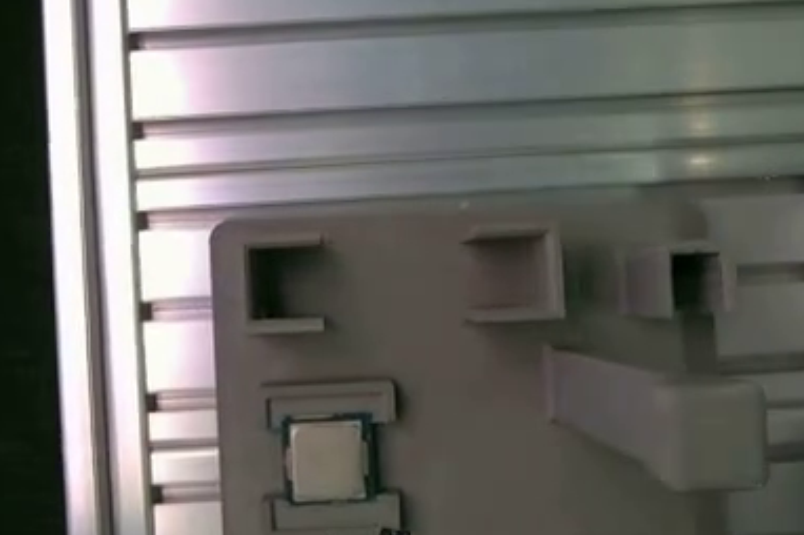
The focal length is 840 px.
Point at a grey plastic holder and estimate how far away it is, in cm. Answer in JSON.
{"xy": [695, 432], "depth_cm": 22.1}
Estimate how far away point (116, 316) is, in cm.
36.6
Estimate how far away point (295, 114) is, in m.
0.37
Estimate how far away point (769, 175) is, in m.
0.37
